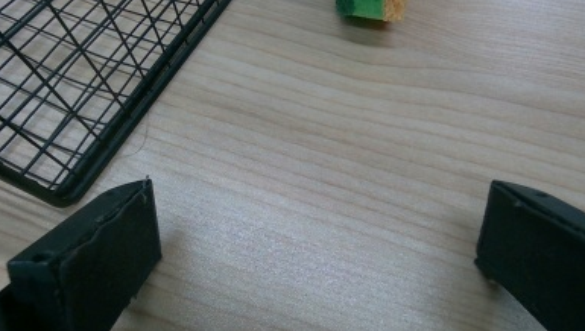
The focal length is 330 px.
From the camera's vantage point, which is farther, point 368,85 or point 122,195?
point 368,85

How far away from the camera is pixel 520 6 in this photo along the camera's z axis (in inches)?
5.71

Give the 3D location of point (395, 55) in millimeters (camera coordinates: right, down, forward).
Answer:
(41, -43, 131)

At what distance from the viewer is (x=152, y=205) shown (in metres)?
0.08

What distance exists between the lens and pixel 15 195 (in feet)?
0.34

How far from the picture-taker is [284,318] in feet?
0.28

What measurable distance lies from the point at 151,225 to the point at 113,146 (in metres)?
0.05

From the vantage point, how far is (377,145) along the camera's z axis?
4.38 inches

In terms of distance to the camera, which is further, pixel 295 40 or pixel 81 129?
pixel 295 40

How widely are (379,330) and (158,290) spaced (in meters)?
0.06

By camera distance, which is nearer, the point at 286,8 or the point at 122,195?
the point at 122,195

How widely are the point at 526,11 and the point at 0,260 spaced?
213 millimetres

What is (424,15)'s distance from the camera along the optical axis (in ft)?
0.46

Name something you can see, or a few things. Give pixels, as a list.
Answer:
- sponge [373, 2]

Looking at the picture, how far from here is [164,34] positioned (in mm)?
133

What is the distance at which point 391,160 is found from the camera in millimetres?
109

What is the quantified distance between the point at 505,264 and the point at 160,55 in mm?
128

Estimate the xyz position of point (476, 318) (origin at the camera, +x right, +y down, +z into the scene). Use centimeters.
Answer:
(4.9, 4.0, 8.7)
